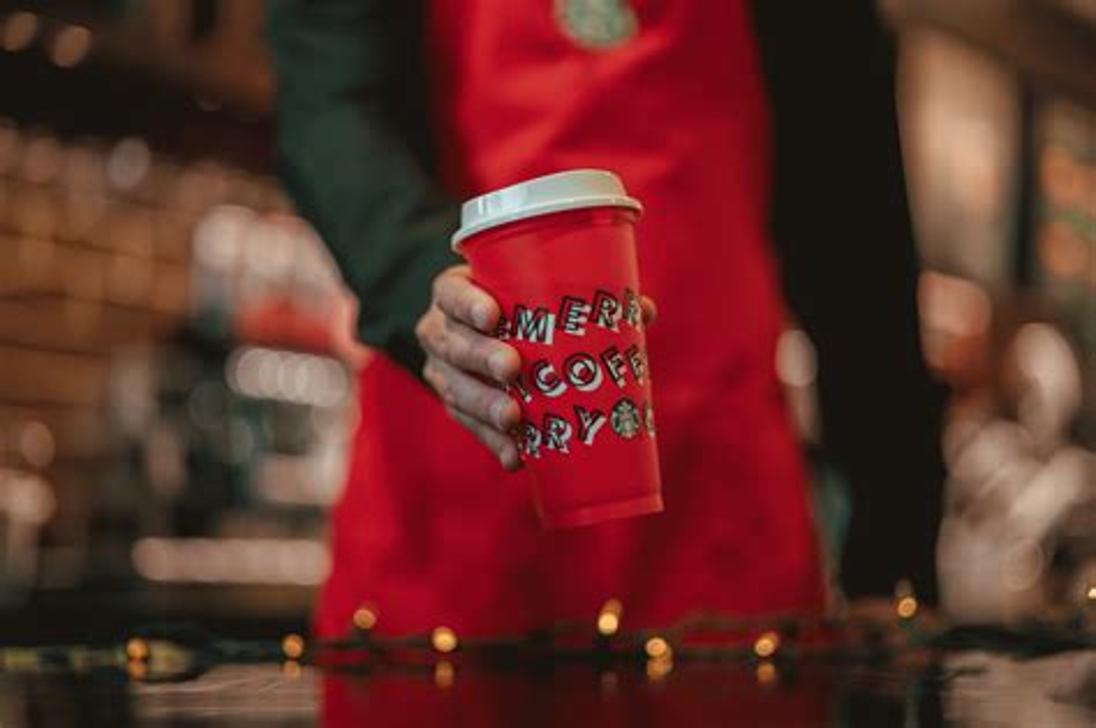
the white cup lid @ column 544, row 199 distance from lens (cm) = 112.7
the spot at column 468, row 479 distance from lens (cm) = 158.6
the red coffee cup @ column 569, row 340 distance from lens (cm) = 113.9
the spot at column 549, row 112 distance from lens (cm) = 159.5
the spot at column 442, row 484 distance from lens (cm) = 159.5
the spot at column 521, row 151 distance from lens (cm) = 159.2
